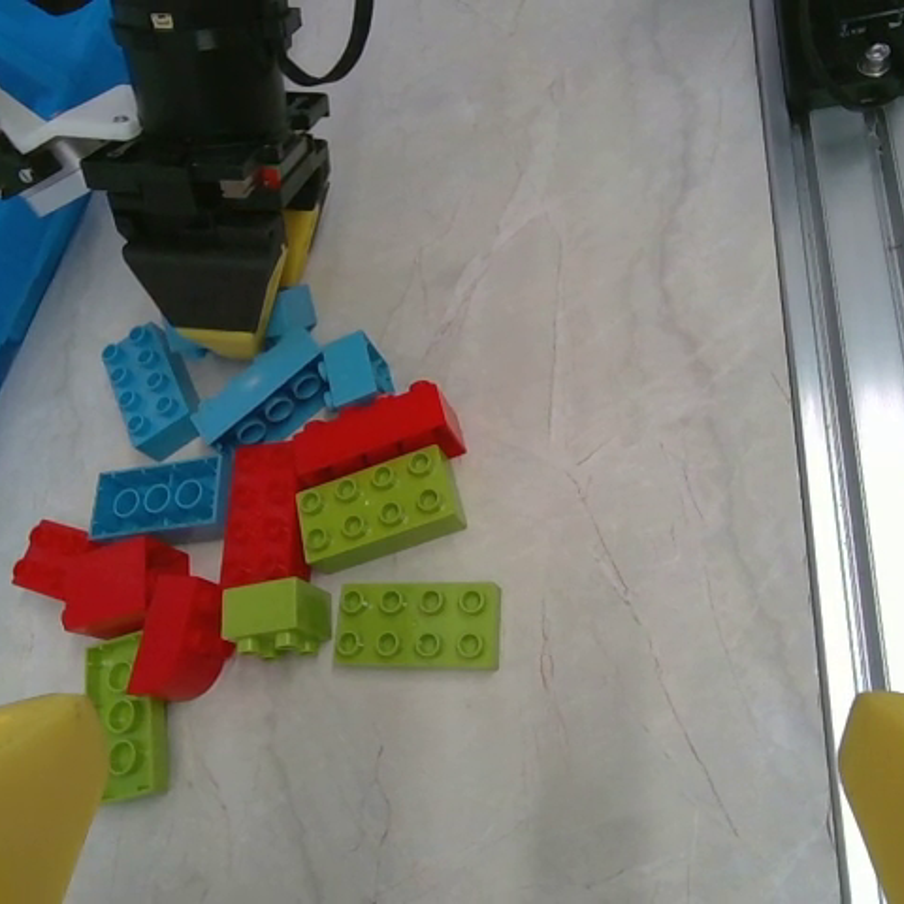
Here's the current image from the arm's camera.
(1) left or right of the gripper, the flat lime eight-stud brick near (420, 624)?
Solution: left
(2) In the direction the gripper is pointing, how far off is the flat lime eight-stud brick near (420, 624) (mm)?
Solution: 156 mm
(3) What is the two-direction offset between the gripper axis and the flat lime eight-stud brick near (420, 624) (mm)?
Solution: left by 17 mm, down by 108 mm
